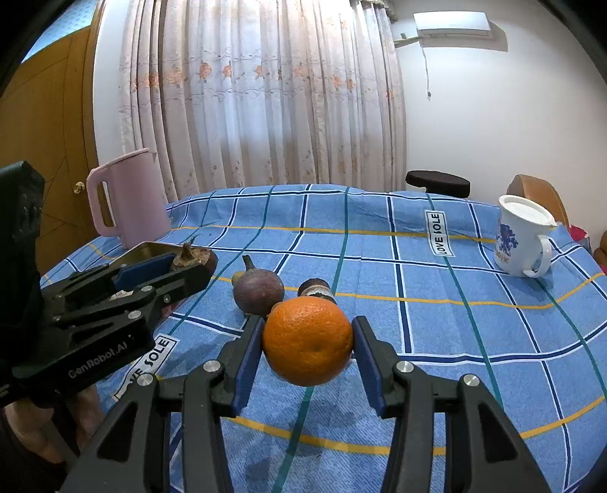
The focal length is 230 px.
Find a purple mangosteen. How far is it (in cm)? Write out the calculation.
Position in the image: (258, 290)
Edges: (241, 311), (268, 270)
Size in the image = √((268 − 241)² + (311 − 270)²) = 49 px
Actual size ≈ 4.8 cm
Distance from the camera = focal length × actual size / size in the image = 230 × 4.8 / 49 = 22.5 cm
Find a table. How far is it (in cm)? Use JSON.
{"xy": [474, 341], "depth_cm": 16.4}
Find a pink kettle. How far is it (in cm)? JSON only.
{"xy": [127, 200], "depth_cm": 38.6}
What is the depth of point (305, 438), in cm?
12.0
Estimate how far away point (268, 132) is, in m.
1.183
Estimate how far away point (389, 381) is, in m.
0.069
